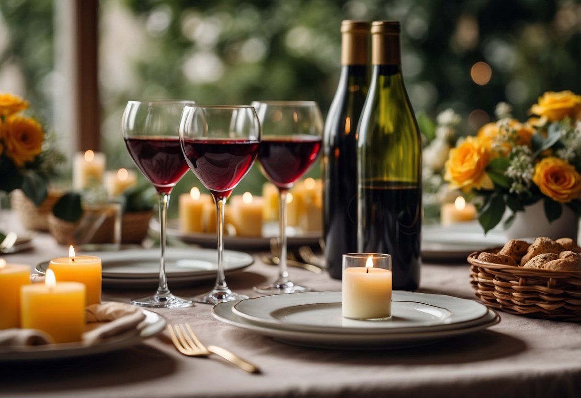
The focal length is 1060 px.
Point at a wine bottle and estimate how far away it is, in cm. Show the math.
Pixel: (390, 162)
Endpoints: (382, 21), (394, 288)
Size in pixels = sqrt((394 - 382)**2 + (288 - 21)**2) = 267 px
Physical size ~ 31.9 cm
Depth = focal length * physical size / size in pixels = 1060 * 31.9 / 267 = 126.6 cm
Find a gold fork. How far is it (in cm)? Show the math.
Pixel: (201, 349)
Endpoints: (167, 330), (259, 372)
Size in pixels = sqrt((259 - 167)**2 + (372 - 330)**2) = 101 px
Physical size ~ 9.1 cm
Depth = focal length * physical size / size in pixels = 1060 * 9.1 / 101 = 95.5 cm
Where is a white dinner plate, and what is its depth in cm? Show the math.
Pixel: (347, 337)
Endpoints: (214, 316), (495, 324)
Size in pixels = sqrt((495 - 214)**2 + (324 - 316)**2) = 281 px
Physical size ~ 25.2 cm
Depth = focal length * physical size / size in pixels = 1060 * 25.2 / 281 = 95.1 cm
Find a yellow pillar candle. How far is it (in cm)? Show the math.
Pixel: (54, 308)
Endpoints: (22, 286), (84, 328)
Size in pixels = sqrt((84 - 22)**2 + (328 - 286)**2) = 75 px
Physical size ~ 6.4 cm
Depth = focal length * physical size / size in pixels = 1060 * 6.4 / 75 = 90.5 cm
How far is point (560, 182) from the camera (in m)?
1.390
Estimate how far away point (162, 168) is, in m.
1.215
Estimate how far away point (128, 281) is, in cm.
124.2
